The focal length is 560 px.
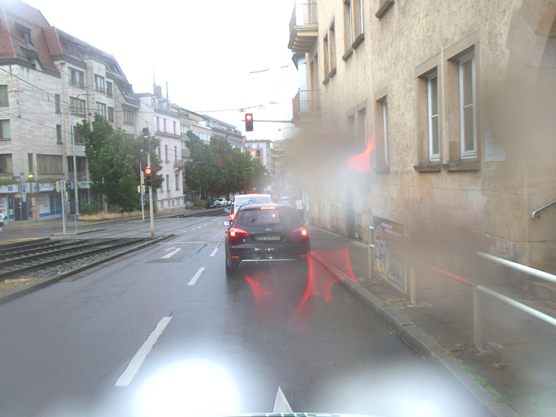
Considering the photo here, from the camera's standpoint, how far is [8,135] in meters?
54.2

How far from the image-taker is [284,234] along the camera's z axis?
11084 mm

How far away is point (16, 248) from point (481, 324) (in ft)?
73.9

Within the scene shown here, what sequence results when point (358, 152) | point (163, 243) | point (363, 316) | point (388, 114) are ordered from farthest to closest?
point (163, 243), point (358, 152), point (388, 114), point (363, 316)

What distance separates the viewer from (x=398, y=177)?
44.9 ft

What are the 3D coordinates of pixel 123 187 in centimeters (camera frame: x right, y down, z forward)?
(-1849, -237, 6701)

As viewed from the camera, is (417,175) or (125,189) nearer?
(417,175)

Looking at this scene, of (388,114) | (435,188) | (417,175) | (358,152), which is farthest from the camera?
(358,152)

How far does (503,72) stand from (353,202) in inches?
462

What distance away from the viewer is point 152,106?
3129 inches

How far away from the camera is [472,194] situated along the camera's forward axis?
9.24 meters

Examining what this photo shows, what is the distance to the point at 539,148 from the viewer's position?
744cm

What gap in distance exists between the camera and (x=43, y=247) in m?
23.3

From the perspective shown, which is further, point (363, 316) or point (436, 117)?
point (436, 117)

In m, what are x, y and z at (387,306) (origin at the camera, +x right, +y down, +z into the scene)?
(1.41, 1.21, 7.30)

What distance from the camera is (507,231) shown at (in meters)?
8.04

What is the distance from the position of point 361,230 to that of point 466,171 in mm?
9274

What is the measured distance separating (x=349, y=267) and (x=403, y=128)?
11.7ft

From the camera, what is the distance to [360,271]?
10696mm

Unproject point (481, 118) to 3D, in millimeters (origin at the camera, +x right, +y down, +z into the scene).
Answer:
(3431, -1452, 9545)

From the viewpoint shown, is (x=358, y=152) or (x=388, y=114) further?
(x=358, y=152)

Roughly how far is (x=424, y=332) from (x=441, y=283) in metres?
2.67

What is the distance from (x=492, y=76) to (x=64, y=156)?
59525 mm
